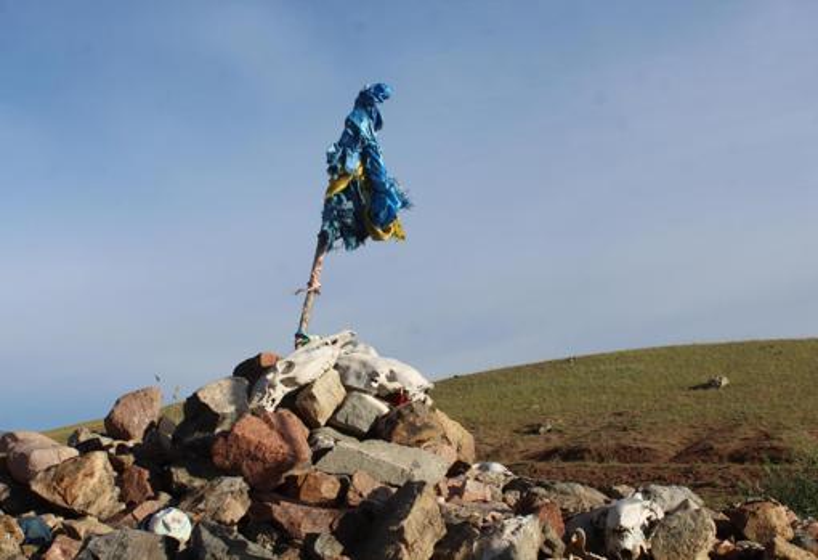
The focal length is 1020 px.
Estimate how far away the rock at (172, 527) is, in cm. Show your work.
Opposite edges: (151, 516), (192, 531)
Real span ≈ 31.8 cm
Span in pixels = √((192 − 151)² + (531 − 516)²) = 44 px
Distance from the camera = focal length × real span / span in pixels = 1020 × 31.8 / 44 = 737.2 cm
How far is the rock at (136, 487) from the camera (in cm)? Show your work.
Opposite edges: (129, 465), (140, 504)
Real span ≈ 33.2 cm
Span in pixels = √((140 − 129)² + (504 − 465)²) = 41 px
Distance from the camera = focal length × real span / span in pixels = 1020 × 33.2 / 41 = 826.0 cm
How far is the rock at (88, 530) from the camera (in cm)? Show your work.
Opposite edges: (65, 533), (110, 525)
Real span ≈ 35.2 cm
Span in pixels = √((110 − 65)² + (533 − 525)²) = 46 px
Distance from the camera = focal length × real span / span in pixels = 1020 × 35.2 / 46 = 780.5 cm
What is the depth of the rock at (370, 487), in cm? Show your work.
Opposite edges: (346, 489), (396, 489)
Real span ≈ 38.5 cm
Span in pixels = 396 − 346 = 50 px
Distance from the camera = focal length × real span / span in pixels = 1020 × 38.5 / 50 = 785.4 cm
